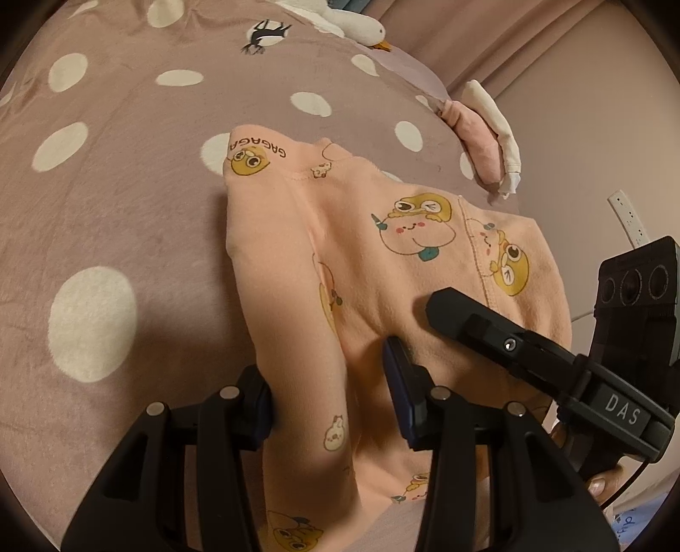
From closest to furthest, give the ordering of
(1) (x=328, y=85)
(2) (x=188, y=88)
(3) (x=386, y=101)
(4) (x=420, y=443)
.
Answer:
(4) (x=420, y=443) → (2) (x=188, y=88) → (1) (x=328, y=85) → (3) (x=386, y=101)

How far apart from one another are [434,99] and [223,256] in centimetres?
63.6

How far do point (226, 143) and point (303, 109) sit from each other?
0.490 feet

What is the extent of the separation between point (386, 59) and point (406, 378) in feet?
2.96

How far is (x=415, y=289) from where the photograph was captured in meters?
0.11

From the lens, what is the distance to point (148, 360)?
0.10 meters

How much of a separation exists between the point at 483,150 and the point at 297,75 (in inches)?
16.12

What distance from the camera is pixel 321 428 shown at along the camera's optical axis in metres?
0.08

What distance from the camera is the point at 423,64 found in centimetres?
89.2

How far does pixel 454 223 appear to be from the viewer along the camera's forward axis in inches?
4.94

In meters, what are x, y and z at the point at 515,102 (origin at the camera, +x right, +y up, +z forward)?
(0.917, 0.915, 0.905)

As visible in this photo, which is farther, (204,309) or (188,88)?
(188,88)

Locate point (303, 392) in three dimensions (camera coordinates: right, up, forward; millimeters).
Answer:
(-12, -38, 80)

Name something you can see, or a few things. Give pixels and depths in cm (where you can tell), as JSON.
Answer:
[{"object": "polka-dot bedspread", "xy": [106, 178]}, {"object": "peach cartoon-print garment", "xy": [382, 263], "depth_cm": 11.5}]

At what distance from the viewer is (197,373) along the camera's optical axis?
0.383 ft

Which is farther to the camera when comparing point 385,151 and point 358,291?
point 385,151

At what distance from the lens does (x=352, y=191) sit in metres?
0.13

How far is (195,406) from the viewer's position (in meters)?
0.07
